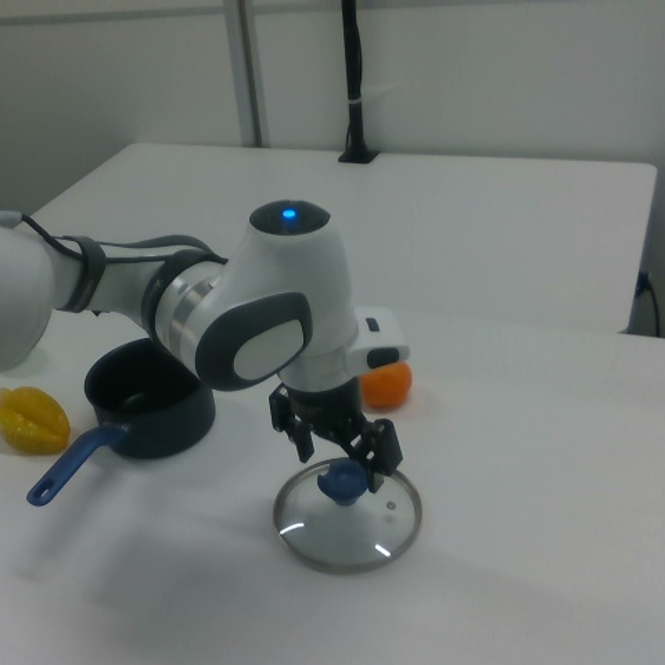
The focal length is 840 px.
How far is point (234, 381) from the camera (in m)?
0.71
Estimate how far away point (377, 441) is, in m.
0.84
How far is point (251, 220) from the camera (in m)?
0.72
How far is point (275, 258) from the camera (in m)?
0.70
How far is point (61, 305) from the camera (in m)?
0.72
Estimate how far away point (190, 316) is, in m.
0.71
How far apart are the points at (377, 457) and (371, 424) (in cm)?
3.5
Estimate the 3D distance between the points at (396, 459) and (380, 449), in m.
0.04
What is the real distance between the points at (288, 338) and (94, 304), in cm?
17.5
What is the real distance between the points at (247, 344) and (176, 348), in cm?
6.9
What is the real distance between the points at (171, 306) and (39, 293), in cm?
17.1
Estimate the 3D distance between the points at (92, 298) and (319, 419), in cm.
25.9
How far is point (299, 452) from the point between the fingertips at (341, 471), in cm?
5.1
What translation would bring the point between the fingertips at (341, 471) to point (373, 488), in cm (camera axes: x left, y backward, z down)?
-2.9, 4.1, 1.1
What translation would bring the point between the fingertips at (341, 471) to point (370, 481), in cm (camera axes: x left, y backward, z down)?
-2.5, 4.7, 0.2
